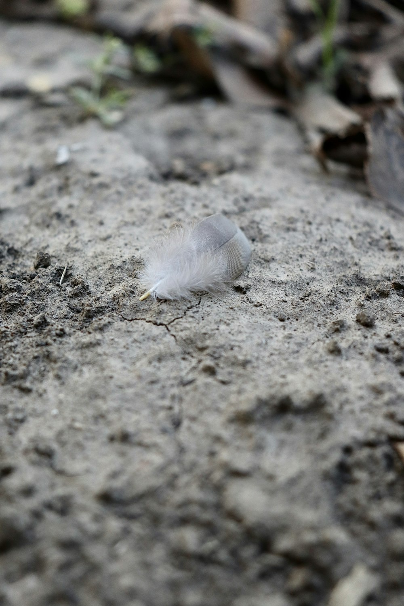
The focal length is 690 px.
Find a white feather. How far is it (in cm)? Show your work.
Pixel: (195, 259)
Edge pixels: (143, 282), (245, 237)
Apparent size = √((245 − 143)² + (282 − 237)²) = 111 px
Real size ≈ 4.5 cm
Depth = focal length × real size ÷ apparent size = 690 × 4.5 ÷ 111 = 28.0 cm
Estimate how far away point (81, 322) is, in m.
0.266
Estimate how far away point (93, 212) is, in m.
0.309
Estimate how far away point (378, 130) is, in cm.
34.0
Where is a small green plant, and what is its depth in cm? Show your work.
Pixel: (100, 87)
Edge pixels: (102, 123), (111, 37)
Apparent size = √((111 − 102)² + (123 − 37)²) = 86 px
Real size ≈ 4.8 cm
Depth = focal length × real size ÷ apparent size = 690 × 4.8 ÷ 86 = 38.5 cm
